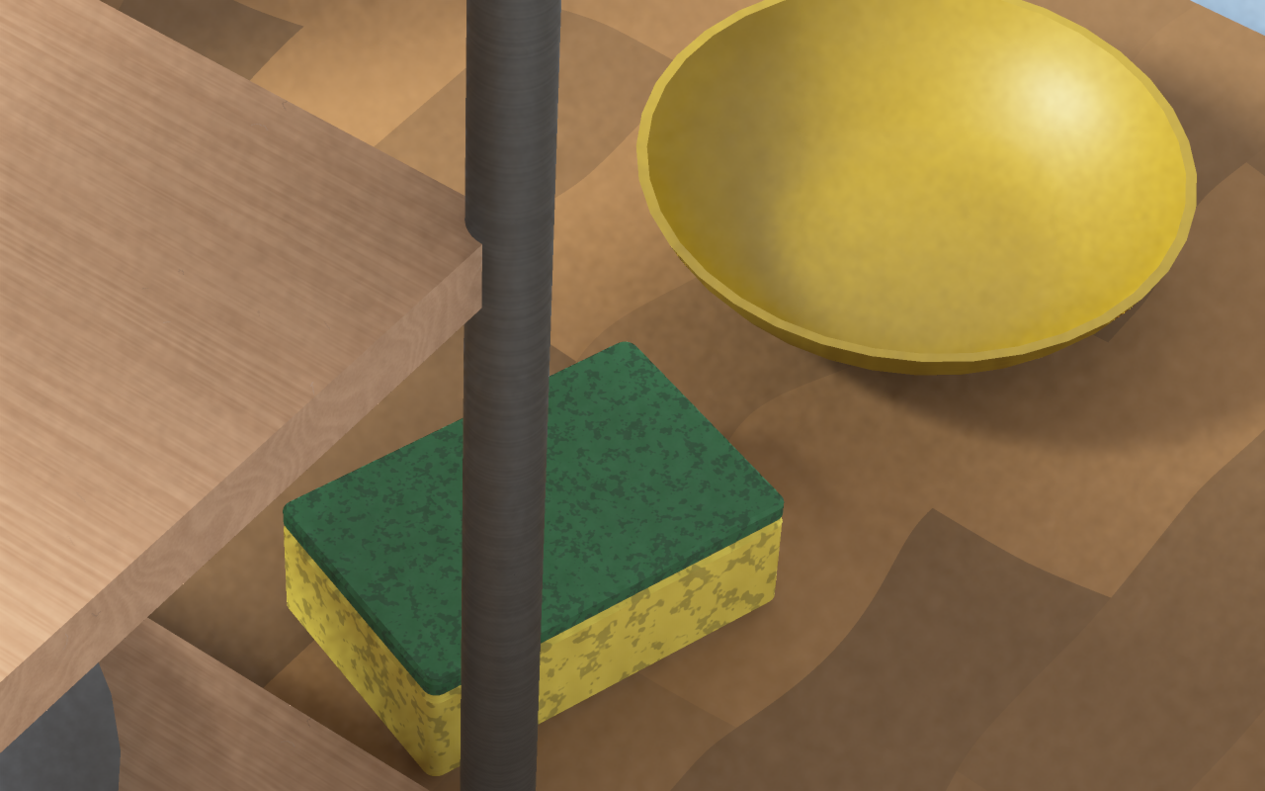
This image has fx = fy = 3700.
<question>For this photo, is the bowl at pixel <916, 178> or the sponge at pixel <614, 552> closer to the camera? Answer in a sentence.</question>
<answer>Of the bowl at pixel <916, 178> and the sponge at pixel <614, 552>, the one in front from the camera's view is the sponge.</answer>
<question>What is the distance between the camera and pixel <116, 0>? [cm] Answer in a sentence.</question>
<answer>Measured from the camera, pixel <116, 0> is 111.2 cm away.</answer>
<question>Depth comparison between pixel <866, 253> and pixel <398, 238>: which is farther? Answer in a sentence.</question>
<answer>Out of pixel <866, 253> and pixel <398, 238>, the one further from the camera is pixel <866, 253>.</answer>
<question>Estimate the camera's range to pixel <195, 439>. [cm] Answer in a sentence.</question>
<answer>From the lens, pixel <195, 439> is about 69.2 cm away.</answer>
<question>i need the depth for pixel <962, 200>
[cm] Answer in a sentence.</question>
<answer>Pixel <962, 200> lies at roughly 106.0 cm from the camera.</answer>
